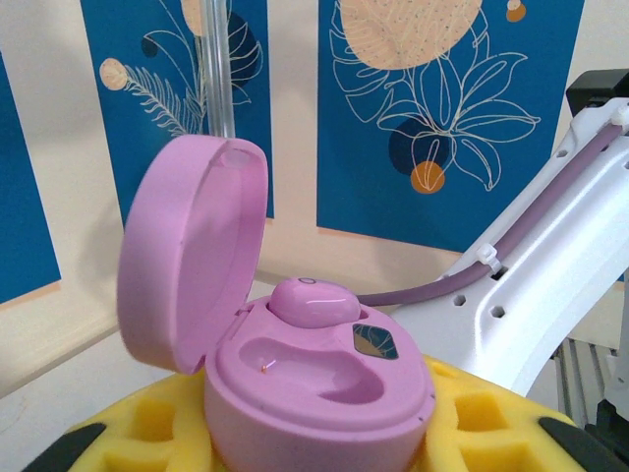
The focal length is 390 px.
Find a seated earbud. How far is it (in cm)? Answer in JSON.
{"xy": [302, 302], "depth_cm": 8.4}
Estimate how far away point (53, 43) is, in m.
0.553
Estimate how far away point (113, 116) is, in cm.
65.3
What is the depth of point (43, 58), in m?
0.545
